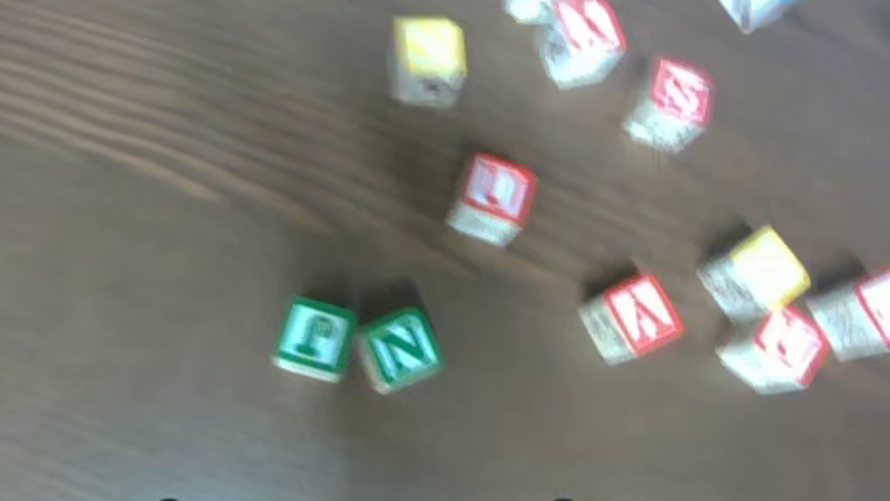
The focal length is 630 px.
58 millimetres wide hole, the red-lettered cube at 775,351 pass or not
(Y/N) Y
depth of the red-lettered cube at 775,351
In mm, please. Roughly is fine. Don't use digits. three hundred one millimetres
